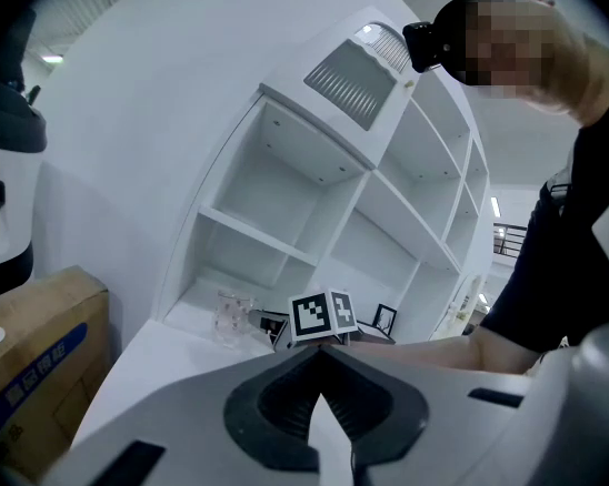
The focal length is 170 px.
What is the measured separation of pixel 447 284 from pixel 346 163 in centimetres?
74.9

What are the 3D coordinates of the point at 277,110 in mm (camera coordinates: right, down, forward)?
(-56, -266, 290)

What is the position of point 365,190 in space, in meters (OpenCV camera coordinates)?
(0.176, -0.157, 0.467)

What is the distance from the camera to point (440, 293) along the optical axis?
64.6 cm

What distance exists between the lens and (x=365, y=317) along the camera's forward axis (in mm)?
745

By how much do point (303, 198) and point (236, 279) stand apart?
35.6cm

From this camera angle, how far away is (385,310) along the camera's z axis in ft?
2.493

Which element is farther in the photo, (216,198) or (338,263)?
(338,263)

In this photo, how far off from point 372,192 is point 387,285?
525mm

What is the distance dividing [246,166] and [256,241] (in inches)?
9.26

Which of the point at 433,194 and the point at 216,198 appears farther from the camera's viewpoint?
the point at 433,194

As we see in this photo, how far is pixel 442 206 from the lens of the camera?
0.541m

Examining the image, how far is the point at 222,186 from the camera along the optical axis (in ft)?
1.171

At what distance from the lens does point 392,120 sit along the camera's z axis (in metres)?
0.349

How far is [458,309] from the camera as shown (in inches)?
41.13

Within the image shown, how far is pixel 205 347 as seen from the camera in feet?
0.898

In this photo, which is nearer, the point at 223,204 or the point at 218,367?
the point at 218,367

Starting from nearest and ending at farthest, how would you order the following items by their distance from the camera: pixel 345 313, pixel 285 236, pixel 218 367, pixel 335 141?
pixel 345 313, pixel 218 367, pixel 335 141, pixel 285 236

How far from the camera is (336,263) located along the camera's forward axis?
65.3cm

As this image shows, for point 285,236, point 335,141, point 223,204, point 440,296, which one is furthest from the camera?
point 440,296

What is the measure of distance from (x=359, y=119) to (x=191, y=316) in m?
0.590

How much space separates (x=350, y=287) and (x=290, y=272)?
0.339 meters

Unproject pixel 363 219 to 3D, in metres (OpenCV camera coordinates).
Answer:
(0.244, -0.101, 0.667)
